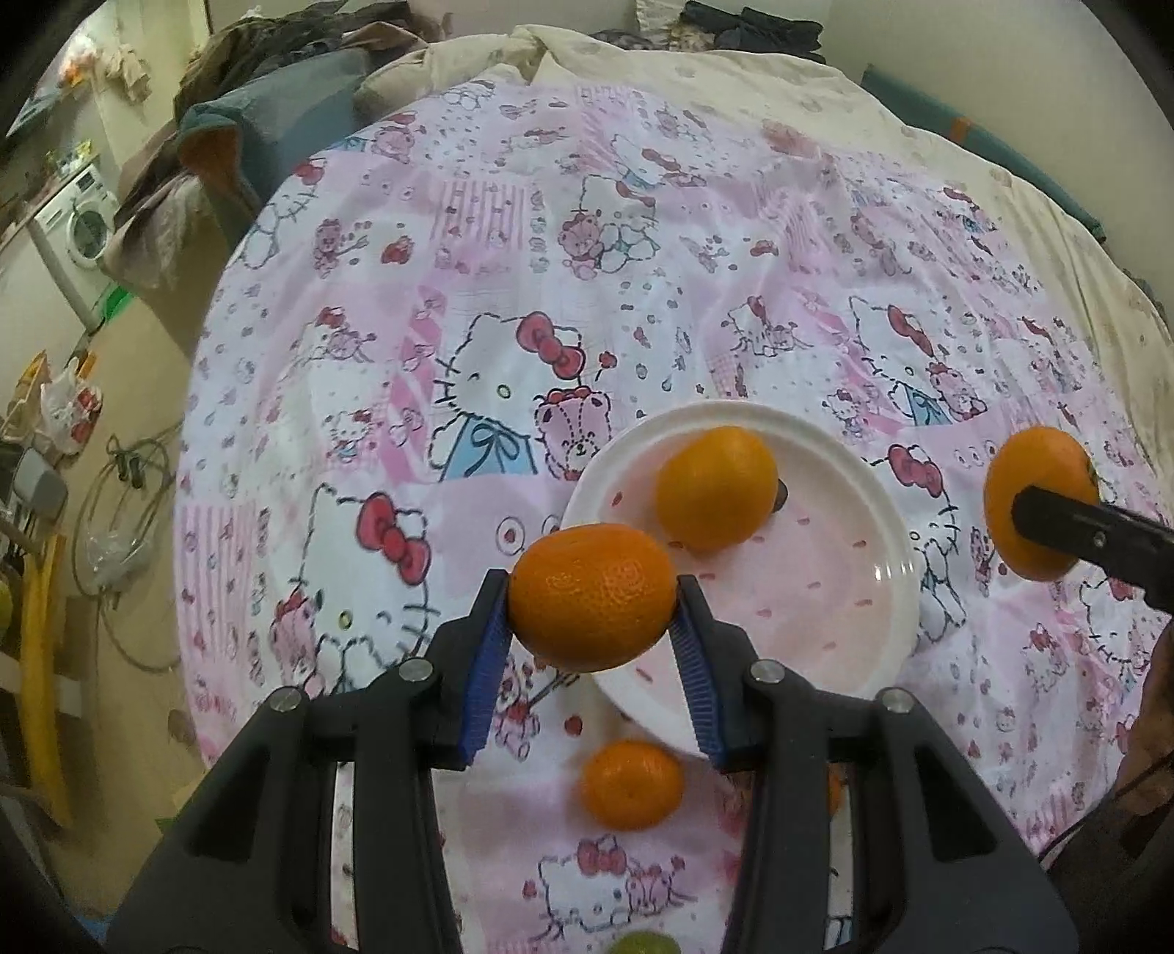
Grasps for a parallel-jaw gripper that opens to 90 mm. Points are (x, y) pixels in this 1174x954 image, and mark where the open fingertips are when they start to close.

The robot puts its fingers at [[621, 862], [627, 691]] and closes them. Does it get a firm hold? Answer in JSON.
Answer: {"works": false, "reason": "blocked"}

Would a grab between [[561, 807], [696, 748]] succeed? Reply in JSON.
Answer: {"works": false, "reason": "blocked"}

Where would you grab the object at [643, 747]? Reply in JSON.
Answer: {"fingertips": [[575, 738], [679, 820]]}

